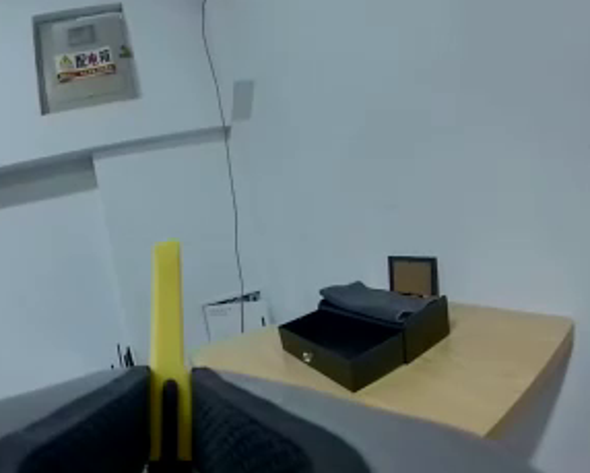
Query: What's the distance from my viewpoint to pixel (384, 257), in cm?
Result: 97 centimeters
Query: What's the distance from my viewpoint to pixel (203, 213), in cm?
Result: 137 centimeters
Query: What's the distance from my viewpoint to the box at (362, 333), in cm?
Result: 67 centimeters
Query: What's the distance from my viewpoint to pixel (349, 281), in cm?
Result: 112 centimeters
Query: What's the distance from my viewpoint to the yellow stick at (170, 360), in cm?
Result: 11 centimeters
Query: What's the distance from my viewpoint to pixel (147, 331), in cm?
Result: 123 centimeters
